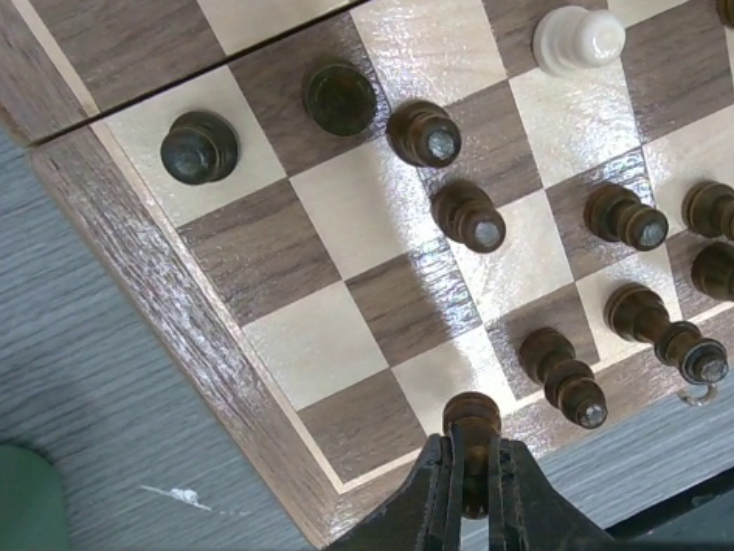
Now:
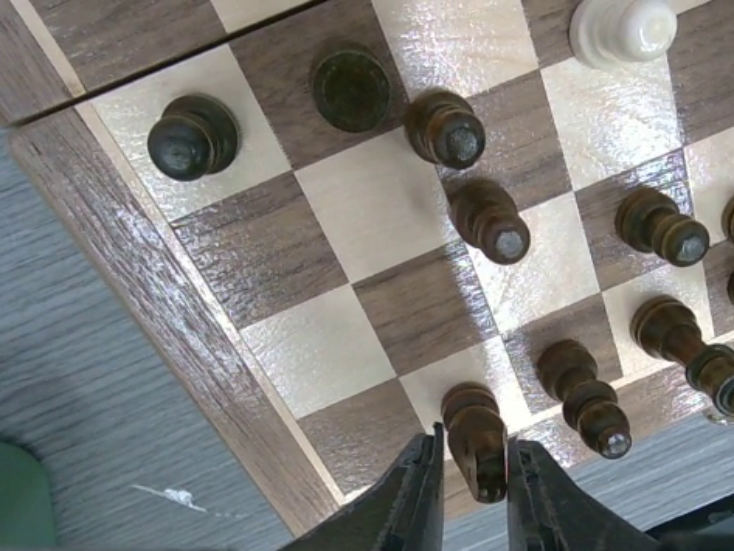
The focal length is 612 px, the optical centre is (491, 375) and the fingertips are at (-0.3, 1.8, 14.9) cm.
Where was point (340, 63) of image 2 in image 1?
[331, 74]
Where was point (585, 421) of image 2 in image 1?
[565, 396]
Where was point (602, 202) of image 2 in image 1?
[572, 198]
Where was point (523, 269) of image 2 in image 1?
[502, 262]
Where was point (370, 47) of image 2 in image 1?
[355, 63]
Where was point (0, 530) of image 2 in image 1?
[11, 533]
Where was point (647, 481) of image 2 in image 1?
[631, 467]
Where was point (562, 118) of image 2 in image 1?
[531, 122]
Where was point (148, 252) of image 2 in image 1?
[156, 256]
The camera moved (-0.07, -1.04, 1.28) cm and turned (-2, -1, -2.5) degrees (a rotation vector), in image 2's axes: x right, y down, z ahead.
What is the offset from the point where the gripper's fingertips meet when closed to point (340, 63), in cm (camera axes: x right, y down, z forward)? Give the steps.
In image 1: (331, 74)
Lens distortion: small
With the camera's turn undone = (331, 74) rotated by (2, 1, 2.5) degrees = (353, 42)
Parallax in y = 42 - 63 = -21 px
Pixels from centre = 42 - 375 = -333 px
Depth = (focal length * move down - pixels from centre * move ahead) / parallax = (612 * (-1.04) - (-333) * 1.28) / (-21) = (-636.48 - (-426.24)) / (-21) = -210.24 / (-21) = 10.0 cm
Right of the camera = (x - centre x) * depth / focal length = (340 - 491) * 10.0 / 612 = -2.5 cm
Down from the camera = (y - centre y) * depth / focal length = (63 - 375) * 10.0 / 612 = -5.1 cm
Offset = (right, down, depth) - fingertips = (-2.5, -5.1, 10.0) - (-0.3, 1.8, 14.9) = (-2.2, -6.9, -4.9) cm
If I closed now, would that point be between the fingertips? no
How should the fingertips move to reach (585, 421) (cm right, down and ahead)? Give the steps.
In image 1: (565, 396)
Lens distortion: small
With the camera's turn undone = (565, 396) rotated by (2, 1, 2.5) degrees = (575, 378)
Parallax in y = 378 - 421 = -43 px
Pixels from centre = 378 - 375 = 3 px
Depth = (focal length * move down - pixels from centre * move ahead) / parallax = (612 * (-1.04) - 3 * 1.28) / (-43) = (-636.48 - 3.84) / (-43) = -640.32 / (-43) = 14.9 cm
Right of the camera = (x - centre x) * depth / focal length = (585 - 491) * 14.9 / 612 = 2.3 cm
Down from the camera = (y - centre y) * depth / focal length = (421 - 375) * 14.9 / 612 = 1.1 cm
Offset = (right, down, depth) - fingertips = (2.3, 1.1, 14.9) - (-0.3, 1.8, 14.9) = (2.6, -0.7, 0.0) cm
If I closed now, would that point be between the fingertips? maybe
